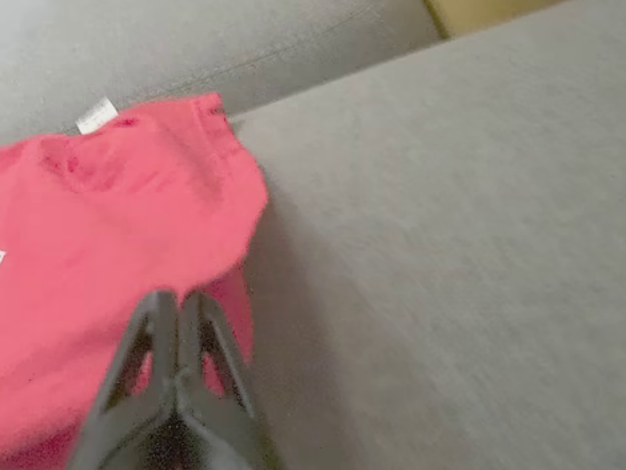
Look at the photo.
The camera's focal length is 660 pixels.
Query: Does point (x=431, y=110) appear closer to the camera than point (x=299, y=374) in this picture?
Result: No
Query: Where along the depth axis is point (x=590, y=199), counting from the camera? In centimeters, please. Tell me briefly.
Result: About 23.1 cm.
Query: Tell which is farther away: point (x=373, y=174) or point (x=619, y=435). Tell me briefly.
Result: Point (x=373, y=174), it's more distant.
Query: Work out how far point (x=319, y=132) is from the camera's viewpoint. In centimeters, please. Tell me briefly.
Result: I'd say 31.7 cm.
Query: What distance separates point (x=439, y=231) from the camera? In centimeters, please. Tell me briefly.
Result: That's 23.6 cm.
